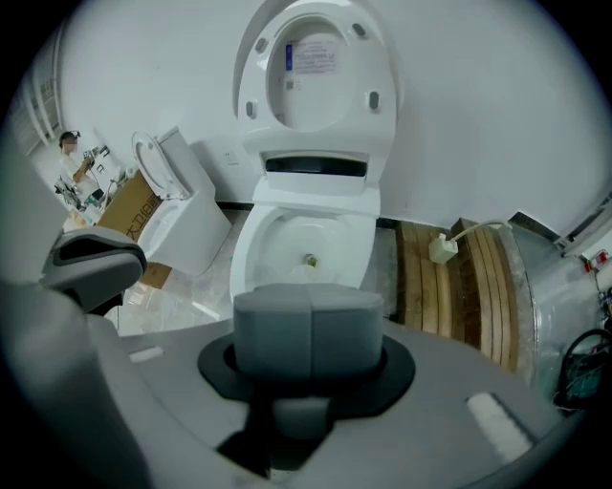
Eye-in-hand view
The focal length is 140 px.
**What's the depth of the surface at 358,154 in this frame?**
31.6 cm.

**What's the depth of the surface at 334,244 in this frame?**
51.0 cm.

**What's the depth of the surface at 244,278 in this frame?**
34.1 cm.

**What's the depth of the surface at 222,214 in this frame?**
85.9 cm.

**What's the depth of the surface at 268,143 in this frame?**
33.2 cm.

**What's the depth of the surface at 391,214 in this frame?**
71.9 cm.

